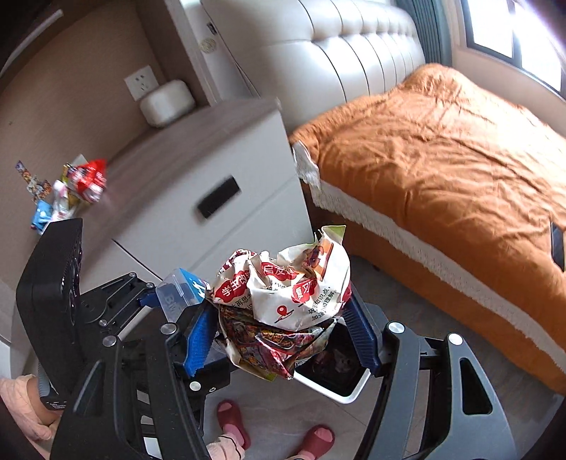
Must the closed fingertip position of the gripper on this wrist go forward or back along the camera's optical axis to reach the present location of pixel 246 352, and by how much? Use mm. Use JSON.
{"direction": "back", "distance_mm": 44}

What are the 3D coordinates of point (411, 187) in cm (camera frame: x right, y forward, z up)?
(32.7, 47.1, 11.3)

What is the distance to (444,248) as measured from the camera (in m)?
0.435

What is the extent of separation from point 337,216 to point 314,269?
0.634 metres

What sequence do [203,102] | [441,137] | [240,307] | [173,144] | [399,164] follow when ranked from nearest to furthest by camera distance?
[240,307] < [173,144] < [203,102] < [399,164] < [441,137]

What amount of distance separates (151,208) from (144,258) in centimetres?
8.1

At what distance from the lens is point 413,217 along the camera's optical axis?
1.554 ft

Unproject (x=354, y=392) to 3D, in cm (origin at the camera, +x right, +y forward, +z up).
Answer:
(17.9, 40.7, -39.5)

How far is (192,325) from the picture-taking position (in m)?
0.077

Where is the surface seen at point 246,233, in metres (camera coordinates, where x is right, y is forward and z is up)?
(-0.069, 0.412, -0.001)

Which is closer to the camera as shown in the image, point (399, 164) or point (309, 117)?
point (399, 164)

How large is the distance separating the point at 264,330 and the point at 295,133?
1.957 feet

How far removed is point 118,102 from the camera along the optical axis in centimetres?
39.5

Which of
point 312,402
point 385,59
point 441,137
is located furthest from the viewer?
point 385,59

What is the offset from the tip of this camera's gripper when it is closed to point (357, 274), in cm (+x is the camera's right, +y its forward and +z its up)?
(33.2, 78.2, -15.1)

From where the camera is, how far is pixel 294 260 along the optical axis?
0.329 feet

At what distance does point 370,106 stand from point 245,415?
1342 millimetres

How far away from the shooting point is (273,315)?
7.8 cm

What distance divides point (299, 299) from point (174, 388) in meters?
0.054

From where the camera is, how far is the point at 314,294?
0.270 feet

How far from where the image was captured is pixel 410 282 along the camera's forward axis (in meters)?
0.646

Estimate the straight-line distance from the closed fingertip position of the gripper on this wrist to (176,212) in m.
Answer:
0.232

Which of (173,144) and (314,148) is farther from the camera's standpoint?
(314,148)

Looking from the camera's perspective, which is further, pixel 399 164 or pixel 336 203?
pixel 336 203

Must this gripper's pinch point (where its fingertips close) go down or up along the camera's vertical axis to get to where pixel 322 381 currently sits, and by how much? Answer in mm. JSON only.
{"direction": "down", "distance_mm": 349}

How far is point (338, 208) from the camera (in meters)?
0.646

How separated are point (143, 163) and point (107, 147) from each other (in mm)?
330
